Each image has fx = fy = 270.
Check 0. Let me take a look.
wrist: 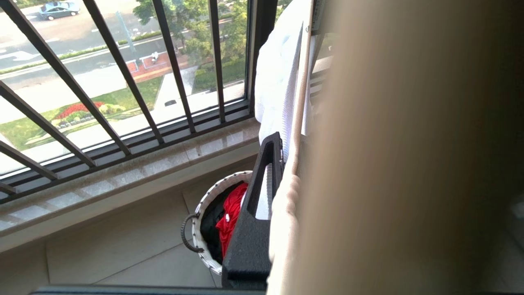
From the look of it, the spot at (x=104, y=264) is 1.100 m from the camera.
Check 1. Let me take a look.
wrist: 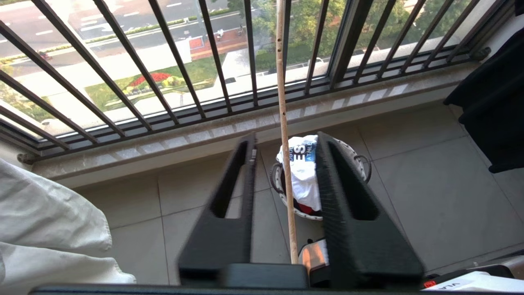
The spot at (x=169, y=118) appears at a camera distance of 1.283 m.
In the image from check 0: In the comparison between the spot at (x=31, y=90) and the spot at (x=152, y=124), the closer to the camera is the spot at (x=31, y=90).
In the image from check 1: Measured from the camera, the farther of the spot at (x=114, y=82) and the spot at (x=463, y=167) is the spot at (x=463, y=167).
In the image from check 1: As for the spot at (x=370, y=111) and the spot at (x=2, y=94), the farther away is the spot at (x=370, y=111).
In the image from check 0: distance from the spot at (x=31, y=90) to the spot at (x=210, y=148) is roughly 0.617 m
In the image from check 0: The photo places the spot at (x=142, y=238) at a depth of 1.165 m.
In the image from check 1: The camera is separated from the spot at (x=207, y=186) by 1.445 m.
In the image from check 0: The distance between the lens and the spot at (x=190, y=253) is 1.168 m.
